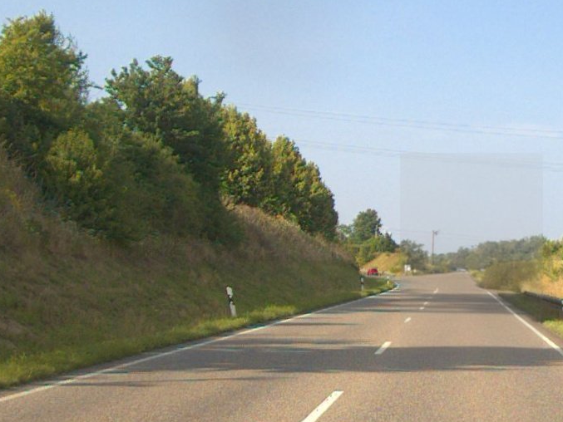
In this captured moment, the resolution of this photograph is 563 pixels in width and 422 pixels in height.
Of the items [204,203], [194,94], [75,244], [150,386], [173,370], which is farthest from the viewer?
[194,94]

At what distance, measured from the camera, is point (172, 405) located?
50.2ft

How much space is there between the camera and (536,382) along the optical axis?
1852 centimetres

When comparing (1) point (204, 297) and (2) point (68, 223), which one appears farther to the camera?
(1) point (204, 297)

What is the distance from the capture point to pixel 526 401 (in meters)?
15.8

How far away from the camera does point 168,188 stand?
2215 inches

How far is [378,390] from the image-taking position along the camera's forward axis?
17057 millimetres

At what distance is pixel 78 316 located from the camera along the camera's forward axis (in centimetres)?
3222

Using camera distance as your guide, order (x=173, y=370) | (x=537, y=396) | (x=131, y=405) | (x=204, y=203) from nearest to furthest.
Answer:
(x=131, y=405), (x=537, y=396), (x=173, y=370), (x=204, y=203)

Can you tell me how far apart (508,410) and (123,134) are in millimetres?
43870

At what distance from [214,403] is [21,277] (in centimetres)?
1719

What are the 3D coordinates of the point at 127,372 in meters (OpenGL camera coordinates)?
(-2.21, -2.24, -20.06)

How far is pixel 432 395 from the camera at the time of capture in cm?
1674

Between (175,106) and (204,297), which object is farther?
(175,106)

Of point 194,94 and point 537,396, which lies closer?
point 537,396

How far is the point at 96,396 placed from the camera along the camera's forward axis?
16394mm

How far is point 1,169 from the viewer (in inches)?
1574

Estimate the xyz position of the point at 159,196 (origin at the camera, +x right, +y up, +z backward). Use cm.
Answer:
(-478, 54, -5514)

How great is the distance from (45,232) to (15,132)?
335 inches

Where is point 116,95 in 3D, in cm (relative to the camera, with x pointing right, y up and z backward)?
(-755, 513, -6506)

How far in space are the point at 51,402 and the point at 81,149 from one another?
29.4 metres

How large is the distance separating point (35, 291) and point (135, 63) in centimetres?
3318

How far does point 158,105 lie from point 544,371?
45.0 m
